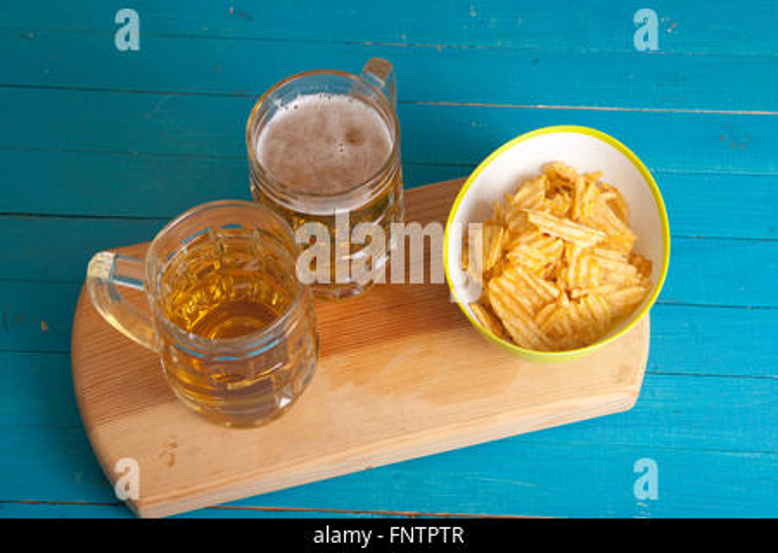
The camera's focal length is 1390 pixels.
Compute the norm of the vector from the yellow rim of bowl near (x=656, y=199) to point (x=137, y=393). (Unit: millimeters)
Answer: around 355mm
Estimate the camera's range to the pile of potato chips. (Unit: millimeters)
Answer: around 884mm
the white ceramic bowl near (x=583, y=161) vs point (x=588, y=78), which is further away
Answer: point (x=588, y=78)
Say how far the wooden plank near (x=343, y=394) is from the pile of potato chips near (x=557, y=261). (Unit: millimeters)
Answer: around 160mm
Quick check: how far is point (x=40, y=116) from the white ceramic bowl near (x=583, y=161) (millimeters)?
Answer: around 411mm
